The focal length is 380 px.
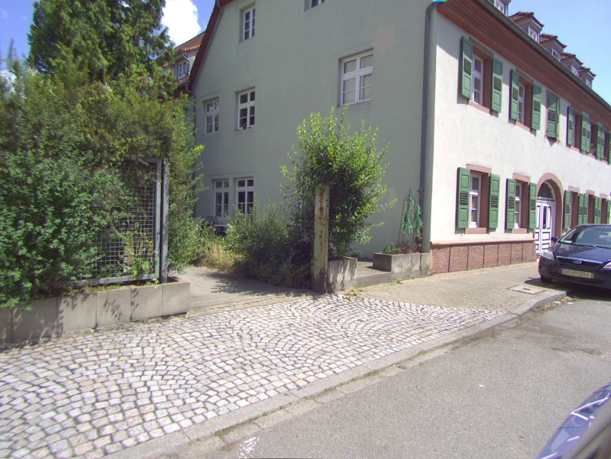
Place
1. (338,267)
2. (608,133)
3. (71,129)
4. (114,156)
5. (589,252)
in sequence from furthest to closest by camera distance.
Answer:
(608,133) > (589,252) > (338,267) > (114,156) > (71,129)

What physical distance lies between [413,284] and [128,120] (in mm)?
6327

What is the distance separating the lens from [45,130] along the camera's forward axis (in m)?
3.73

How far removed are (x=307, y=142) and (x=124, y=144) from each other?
321cm

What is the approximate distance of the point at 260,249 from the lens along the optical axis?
25.7ft

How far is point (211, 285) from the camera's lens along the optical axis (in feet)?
23.6

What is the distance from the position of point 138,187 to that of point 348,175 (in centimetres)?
378

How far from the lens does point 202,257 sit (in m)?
9.57

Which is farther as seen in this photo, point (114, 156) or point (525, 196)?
point (525, 196)

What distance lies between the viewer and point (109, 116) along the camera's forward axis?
428 cm

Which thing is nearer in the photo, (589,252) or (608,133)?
(589,252)

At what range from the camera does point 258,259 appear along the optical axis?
26.4 ft

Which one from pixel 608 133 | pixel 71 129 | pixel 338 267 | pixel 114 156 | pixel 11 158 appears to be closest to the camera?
pixel 11 158

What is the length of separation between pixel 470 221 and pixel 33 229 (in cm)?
1025

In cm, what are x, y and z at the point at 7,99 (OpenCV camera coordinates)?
(-302, -127, 363)

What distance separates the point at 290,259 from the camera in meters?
7.65

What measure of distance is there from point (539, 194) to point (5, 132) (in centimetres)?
1581

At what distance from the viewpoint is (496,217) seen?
39.1 ft

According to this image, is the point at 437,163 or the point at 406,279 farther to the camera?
the point at 437,163

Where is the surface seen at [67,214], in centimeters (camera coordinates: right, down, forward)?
(-258, -16, 394)

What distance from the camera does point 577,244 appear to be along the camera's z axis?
361 inches

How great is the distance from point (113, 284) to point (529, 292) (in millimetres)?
7631

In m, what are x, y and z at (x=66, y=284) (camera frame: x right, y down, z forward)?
(-2.69, 0.60, 4.09)
